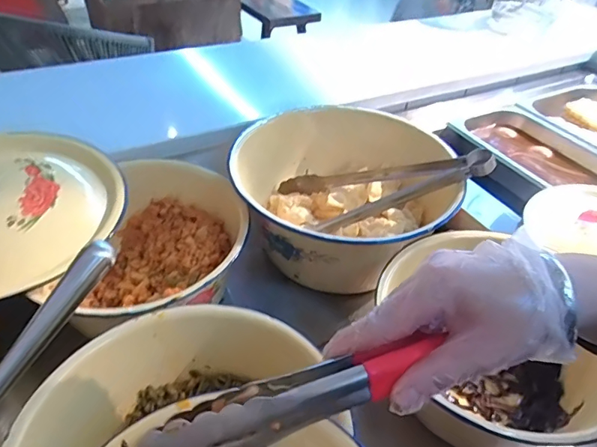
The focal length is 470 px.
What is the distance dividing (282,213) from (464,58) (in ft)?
2.528

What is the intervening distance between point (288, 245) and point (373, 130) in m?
0.263

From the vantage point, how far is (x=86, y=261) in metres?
0.345

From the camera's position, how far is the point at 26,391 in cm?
55.9

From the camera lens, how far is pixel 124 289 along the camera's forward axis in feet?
1.869

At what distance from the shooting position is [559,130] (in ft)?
2.735

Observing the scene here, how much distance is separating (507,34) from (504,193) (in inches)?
21.27

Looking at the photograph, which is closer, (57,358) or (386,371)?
(386,371)

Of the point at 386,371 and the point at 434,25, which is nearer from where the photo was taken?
the point at 386,371

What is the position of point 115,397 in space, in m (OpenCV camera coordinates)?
(-0.169, 0.162, 0.442)

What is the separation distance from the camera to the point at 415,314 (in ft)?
0.808

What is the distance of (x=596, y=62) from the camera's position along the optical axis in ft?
3.159

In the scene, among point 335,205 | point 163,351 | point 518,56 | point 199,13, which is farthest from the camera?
point 199,13

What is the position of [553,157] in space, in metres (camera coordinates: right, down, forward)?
(0.442, -0.114, 0.788)

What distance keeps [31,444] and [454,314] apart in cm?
32.0

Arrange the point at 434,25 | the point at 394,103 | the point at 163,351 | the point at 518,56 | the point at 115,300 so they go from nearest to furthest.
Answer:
the point at 163,351 → the point at 115,300 → the point at 394,103 → the point at 434,25 → the point at 518,56

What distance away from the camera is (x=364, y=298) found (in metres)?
0.601

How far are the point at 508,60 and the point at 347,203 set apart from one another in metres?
0.804

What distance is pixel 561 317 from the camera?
231mm

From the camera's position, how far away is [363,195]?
2.120 ft

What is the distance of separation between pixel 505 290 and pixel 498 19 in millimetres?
1032

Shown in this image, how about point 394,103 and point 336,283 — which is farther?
point 394,103

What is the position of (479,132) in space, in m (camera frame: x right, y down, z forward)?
(0.338, -0.170, 0.858)
